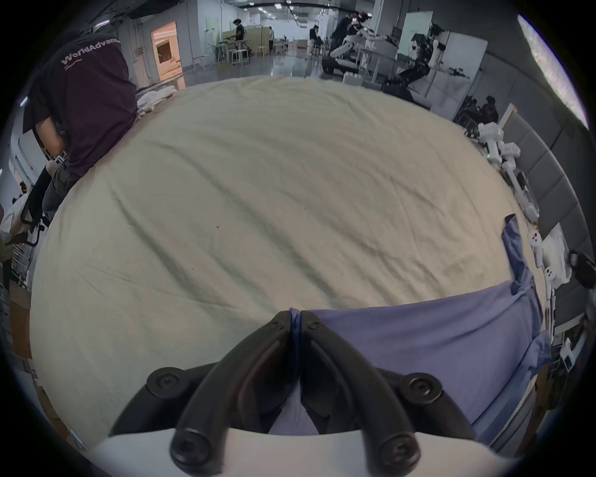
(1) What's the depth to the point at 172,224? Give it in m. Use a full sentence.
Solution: The estimated depth of the point at 172,224 from the camera is 0.158 metres.
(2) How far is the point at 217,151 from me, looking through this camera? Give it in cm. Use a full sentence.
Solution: Relative to the camera, the point at 217,151 sits at a depth of 21.7 centimetres.
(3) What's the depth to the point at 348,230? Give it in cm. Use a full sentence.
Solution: The camera is separated from the point at 348,230 by 17.1 centimetres.
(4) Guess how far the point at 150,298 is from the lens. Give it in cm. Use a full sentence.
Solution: Looking through the camera, the point at 150,298 is about 12.2 centimetres away.
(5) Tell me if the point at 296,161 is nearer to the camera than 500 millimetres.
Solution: Yes
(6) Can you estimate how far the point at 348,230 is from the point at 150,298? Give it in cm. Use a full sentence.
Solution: From the point at 150,298 to the point at 348,230 it is 20.7 centimetres.
